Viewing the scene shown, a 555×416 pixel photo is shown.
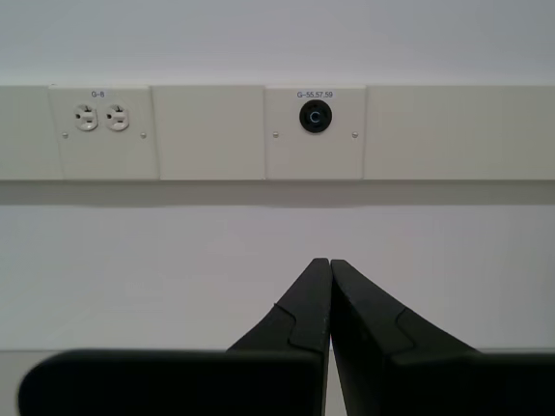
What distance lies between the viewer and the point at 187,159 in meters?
0.46

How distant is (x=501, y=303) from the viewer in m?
0.56

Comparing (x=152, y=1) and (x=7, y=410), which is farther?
(x=7, y=410)

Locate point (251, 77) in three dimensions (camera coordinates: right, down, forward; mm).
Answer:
(-31, -157, 455)

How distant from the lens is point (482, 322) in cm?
57.0

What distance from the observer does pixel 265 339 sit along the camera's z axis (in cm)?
6.2

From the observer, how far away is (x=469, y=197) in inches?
20.00

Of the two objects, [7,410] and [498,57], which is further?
[7,410]

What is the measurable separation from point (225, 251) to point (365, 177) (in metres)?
0.22

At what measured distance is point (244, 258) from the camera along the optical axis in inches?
21.26

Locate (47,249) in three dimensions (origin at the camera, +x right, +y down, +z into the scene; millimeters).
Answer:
(-320, 58, 539)

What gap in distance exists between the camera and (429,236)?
1.728 feet

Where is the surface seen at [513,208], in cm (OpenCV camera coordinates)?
(33.2, 0.0, 51.2)

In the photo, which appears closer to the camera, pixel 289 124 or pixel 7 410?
pixel 289 124

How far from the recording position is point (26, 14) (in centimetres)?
44.0

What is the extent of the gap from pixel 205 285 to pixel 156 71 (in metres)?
0.29

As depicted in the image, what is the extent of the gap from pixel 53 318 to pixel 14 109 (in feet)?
1.01

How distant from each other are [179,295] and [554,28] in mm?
600

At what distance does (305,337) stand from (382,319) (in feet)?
0.05

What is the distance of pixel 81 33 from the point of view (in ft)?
1.46

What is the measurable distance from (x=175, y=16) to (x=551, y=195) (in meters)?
0.55
